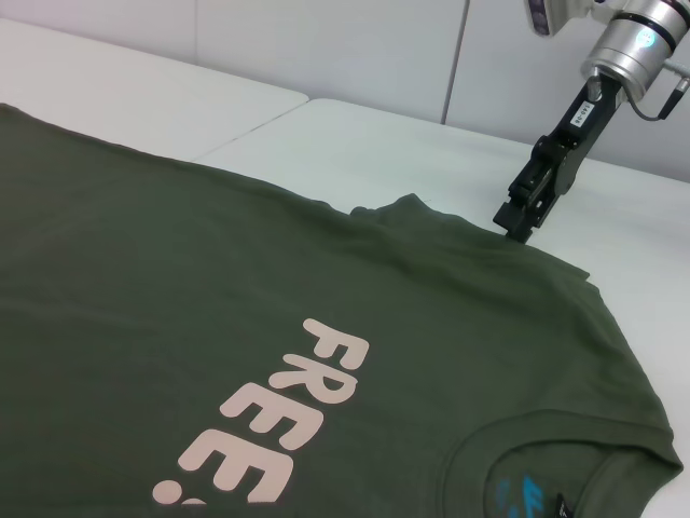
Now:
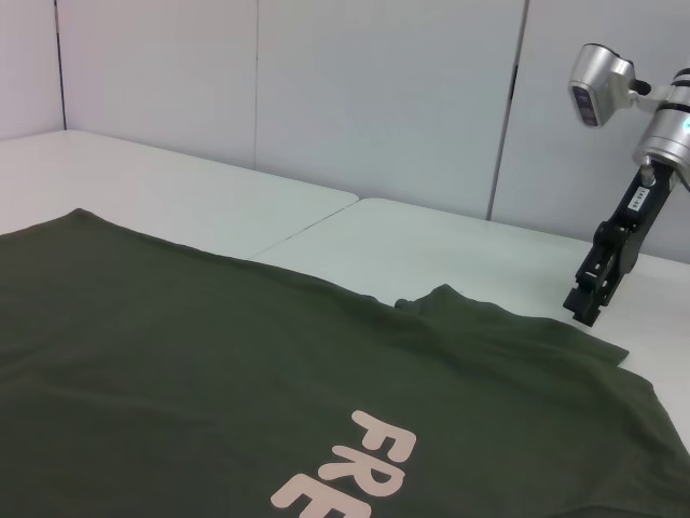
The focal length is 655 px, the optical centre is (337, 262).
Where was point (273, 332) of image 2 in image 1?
[219, 239]
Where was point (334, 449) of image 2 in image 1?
[285, 357]
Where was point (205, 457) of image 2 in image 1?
[149, 367]
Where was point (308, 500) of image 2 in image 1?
[259, 408]
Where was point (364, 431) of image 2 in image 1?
[316, 339]
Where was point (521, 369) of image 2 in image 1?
[474, 276]
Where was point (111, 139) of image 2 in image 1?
[36, 28]
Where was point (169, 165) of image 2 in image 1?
[102, 58]
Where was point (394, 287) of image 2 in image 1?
[346, 193]
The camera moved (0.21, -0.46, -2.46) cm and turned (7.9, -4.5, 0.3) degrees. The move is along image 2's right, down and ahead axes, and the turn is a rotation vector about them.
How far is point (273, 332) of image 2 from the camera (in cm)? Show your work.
In image 1: (219, 239)
Lens distortion: small
Corrected for the turn = (219, 239) rotated by (-7.9, 4.5, -0.3) degrees = (271, 330)
Parallax in x = 271 - 273 = -2 px, too small to triangulate
Depth by eye ~ 55.0 cm
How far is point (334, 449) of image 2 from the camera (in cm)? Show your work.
In image 1: (285, 357)
Lens distortion: small
Corrected for the turn = (285, 357) rotated by (-7.9, 4.5, -0.3) degrees = (337, 451)
Parallax in x = 337 - 334 = 3 px, too small to triangulate
Depth by eye ~ 41.9 cm
